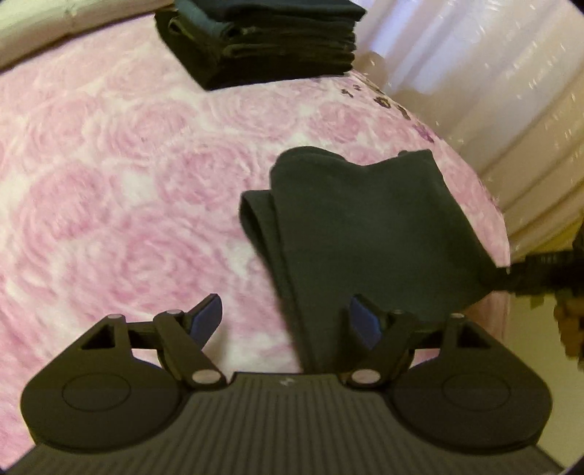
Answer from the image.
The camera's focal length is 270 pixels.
[INFO] larger camera distance the spot at (245,83) or the pink rose-pattern bed cover at (120,204): the spot at (245,83)
[INFO] the spot at (97,269) distance to camera: 18 centimetres
[INFO] sensor-to-spot at (500,126) distance: 78 centimetres
[INFO] closer to viewer the spot at (497,135) vs the spot at (442,143): the spot at (442,143)
